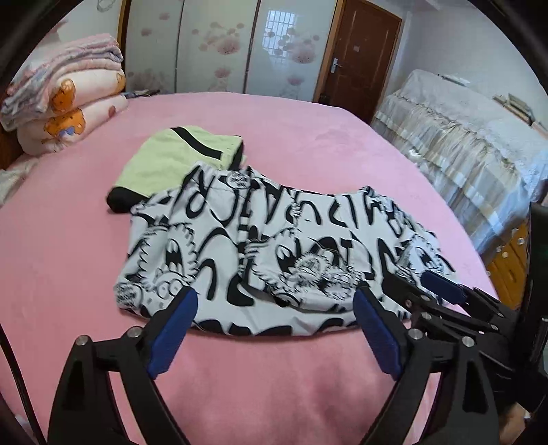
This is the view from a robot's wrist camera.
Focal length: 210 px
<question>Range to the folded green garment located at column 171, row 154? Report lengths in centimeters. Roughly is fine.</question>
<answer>46cm</answer>
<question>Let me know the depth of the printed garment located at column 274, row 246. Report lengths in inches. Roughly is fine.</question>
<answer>13in</answer>
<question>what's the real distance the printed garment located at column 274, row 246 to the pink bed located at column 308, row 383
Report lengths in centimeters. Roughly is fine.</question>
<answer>21cm</answer>
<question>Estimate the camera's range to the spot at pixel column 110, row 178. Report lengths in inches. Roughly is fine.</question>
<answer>18in</answer>
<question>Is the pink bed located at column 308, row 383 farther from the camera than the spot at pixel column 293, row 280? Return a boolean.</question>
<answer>False</answer>
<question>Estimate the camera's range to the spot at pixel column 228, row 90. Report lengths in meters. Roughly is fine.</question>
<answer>1.74m</answer>
